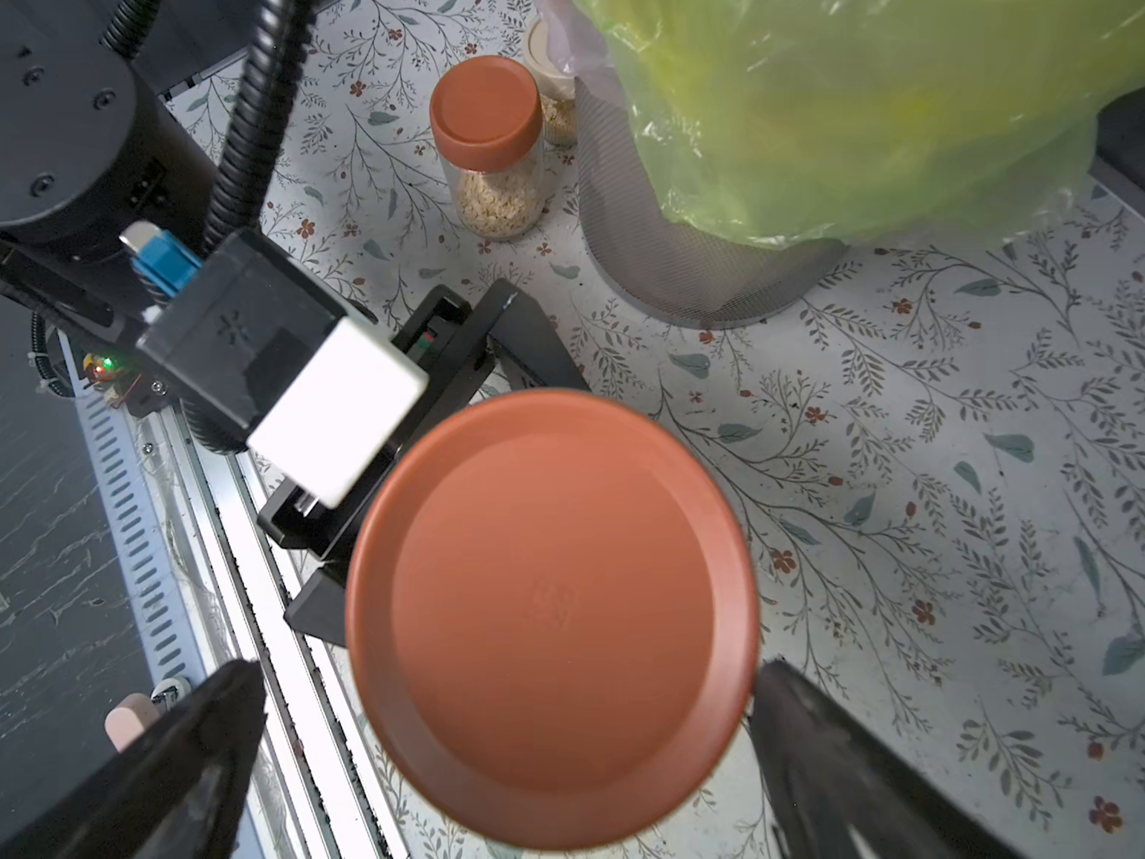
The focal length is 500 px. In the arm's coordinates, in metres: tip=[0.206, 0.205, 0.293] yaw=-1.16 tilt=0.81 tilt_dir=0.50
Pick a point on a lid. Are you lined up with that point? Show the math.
Lid: pixel (552, 616)
Where the gripper would land, going straight down: (515, 688)
Offset right in the picture: about 0.007 m
Offset up in the picture: about 0.012 m
Picture right, in the arm's axes = (cos(yaw), sin(yaw)) = (cos(-1.16), sin(-1.16)) = (0.399, -0.917)
Picture up, in the arm's axes = (-sin(yaw), cos(yaw)) = (0.917, 0.399)
Move = offset right * picture right + offset up * picture up = 0.007 * (0.399, -0.917) + 0.012 * (0.917, 0.399) = (0.014, -0.002) m
Goal = tip + move = (0.206, 0.205) + (0.014, -0.002) = (0.220, 0.203) m
Length of the move = sqrt(0.014^2 + (-0.002)^2) = 0.014 m
Lined up (within 0.02 m)? 0.014 < 0.02, so yes
